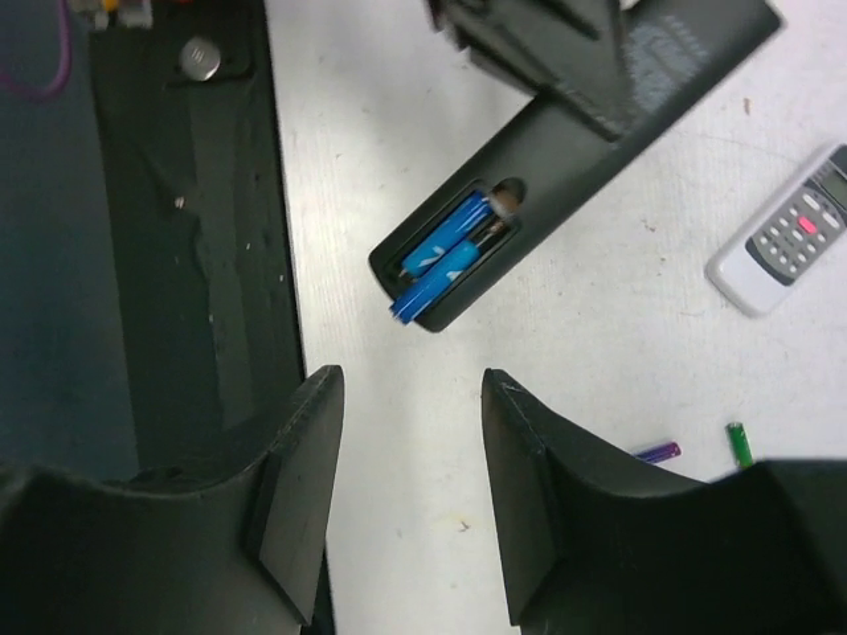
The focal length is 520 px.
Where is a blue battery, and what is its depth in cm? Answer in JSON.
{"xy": [437, 281], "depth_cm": 21.4}
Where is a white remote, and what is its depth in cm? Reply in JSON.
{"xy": [777, 245], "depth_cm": 36.2}
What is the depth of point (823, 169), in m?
0.360
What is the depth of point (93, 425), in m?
0.400
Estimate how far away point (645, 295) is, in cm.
38.3
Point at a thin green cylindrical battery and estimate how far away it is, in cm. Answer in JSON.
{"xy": [736, 433], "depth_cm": 37.7}
